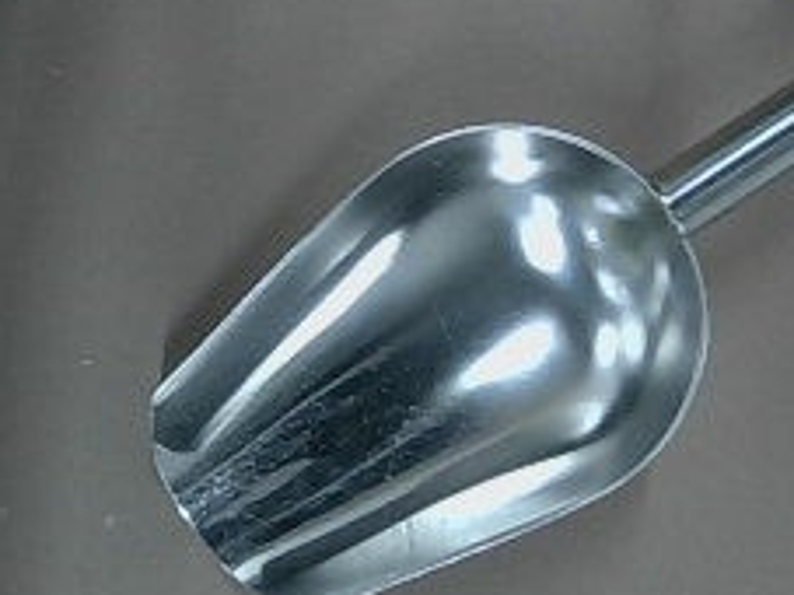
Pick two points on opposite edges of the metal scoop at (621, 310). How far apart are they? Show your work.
True size ≈ 8.1 cm
Edge pixels: (529, 126), (676, 420)
Size in pixels = √((676 - 529)² + (420 - 126)²) = 329 px
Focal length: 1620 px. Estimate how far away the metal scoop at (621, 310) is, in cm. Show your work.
Distance from the camera = focal length · true size / size in pixels = 1620 · 8.1 / 329 = 39.9 cm
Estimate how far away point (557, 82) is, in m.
0.44
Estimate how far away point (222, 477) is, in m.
0.42
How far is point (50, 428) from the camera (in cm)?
42.8
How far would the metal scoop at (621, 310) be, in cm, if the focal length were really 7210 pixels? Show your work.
Distance from the camera = focal length · true size / size in pixels = 7210 · 8.1 / 329 = 177.5 cm
